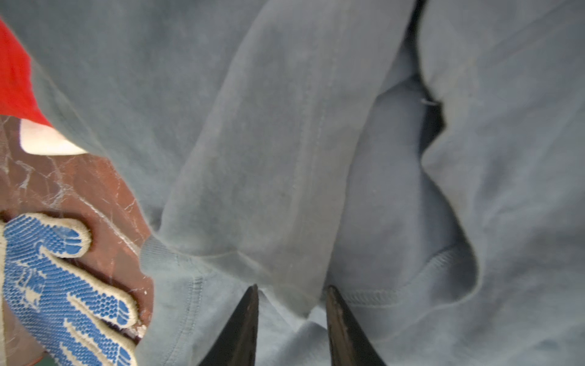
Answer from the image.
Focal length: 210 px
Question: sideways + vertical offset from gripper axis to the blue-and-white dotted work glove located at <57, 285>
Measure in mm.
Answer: 213 left, 76 down

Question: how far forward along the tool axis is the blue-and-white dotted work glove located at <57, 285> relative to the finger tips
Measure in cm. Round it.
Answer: 7

